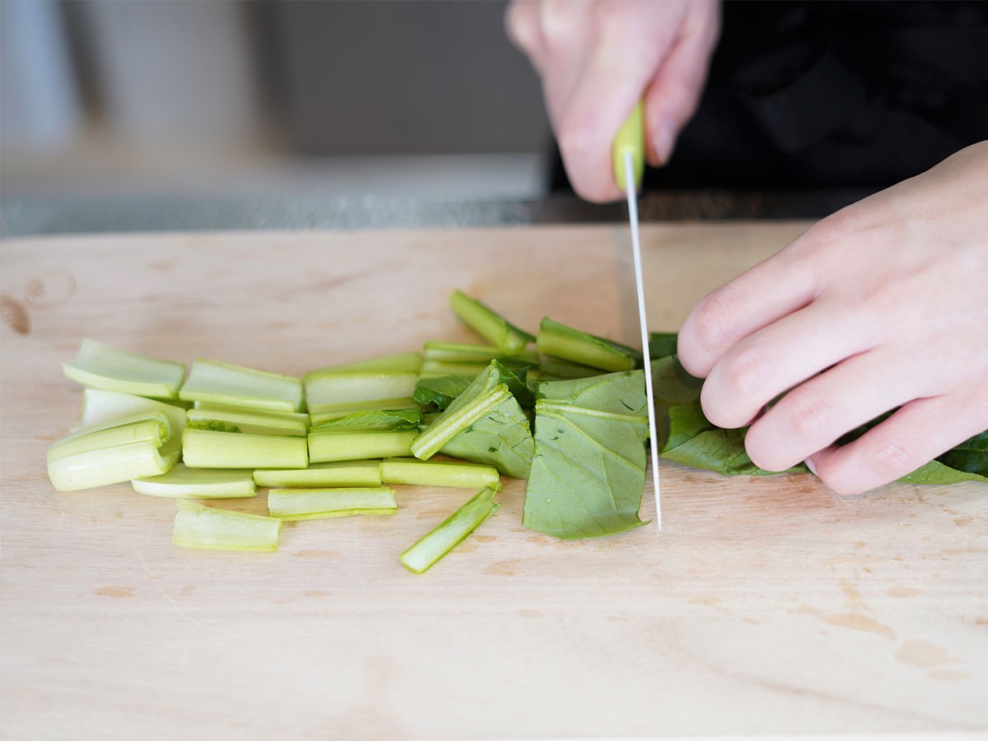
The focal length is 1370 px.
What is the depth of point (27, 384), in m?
0.476
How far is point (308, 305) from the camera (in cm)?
50.8
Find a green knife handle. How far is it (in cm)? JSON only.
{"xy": [631, 144], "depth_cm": 47.1}
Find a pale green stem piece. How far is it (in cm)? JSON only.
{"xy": [330, 503], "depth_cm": 42.4}
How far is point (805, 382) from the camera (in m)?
0.399
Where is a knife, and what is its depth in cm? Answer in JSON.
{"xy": [629, 184], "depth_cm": 45.9}
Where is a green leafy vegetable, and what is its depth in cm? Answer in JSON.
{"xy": [588, 455], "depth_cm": 41.9}
